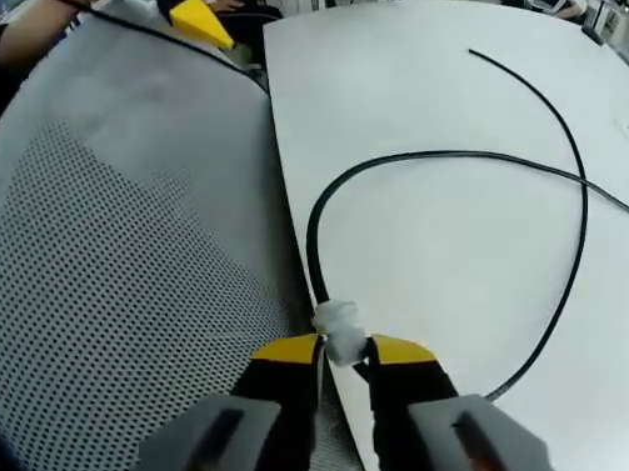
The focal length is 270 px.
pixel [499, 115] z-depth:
237 mm
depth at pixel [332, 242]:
223 mm
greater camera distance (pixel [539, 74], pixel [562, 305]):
pixel [539, 74]
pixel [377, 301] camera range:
197 mm
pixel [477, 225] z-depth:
200 mm
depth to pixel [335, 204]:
235 mm
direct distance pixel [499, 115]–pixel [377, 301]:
265 mm
